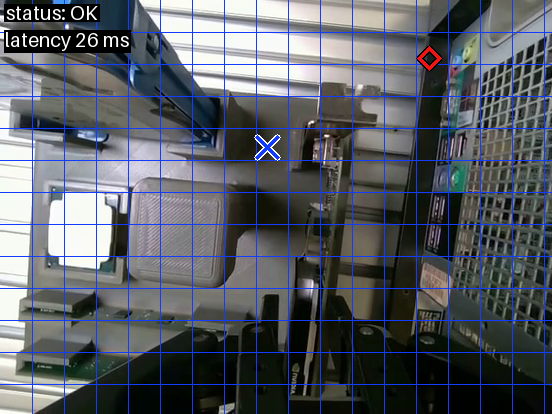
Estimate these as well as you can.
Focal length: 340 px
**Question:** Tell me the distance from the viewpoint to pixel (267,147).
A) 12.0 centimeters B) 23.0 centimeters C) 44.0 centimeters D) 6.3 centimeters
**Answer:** B)

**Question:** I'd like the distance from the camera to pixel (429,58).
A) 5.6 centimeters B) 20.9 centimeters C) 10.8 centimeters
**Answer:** B)

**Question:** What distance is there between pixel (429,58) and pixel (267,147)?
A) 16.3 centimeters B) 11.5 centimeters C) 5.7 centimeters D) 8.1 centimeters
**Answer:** B)

